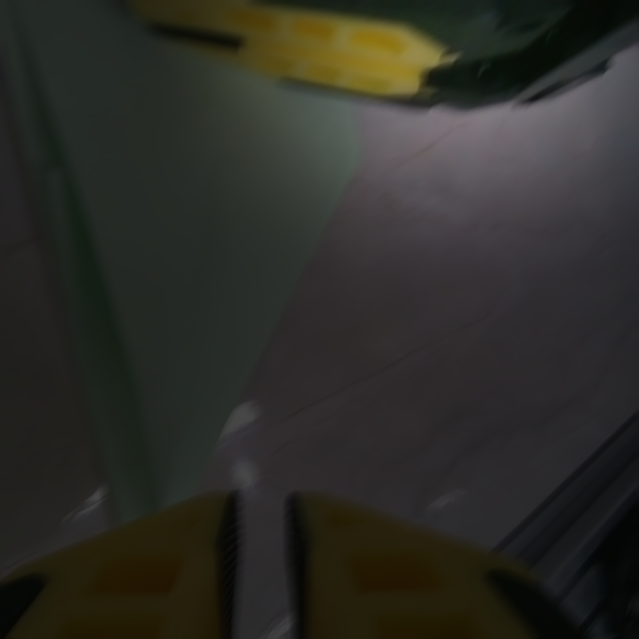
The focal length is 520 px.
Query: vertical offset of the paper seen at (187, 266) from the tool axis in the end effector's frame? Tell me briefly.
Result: That's 2.8 cm up, gripper frame.
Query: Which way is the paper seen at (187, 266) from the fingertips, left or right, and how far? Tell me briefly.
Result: Best guess: 1.8 cm left.
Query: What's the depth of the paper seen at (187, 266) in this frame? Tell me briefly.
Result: The depth is 12.7 cm.
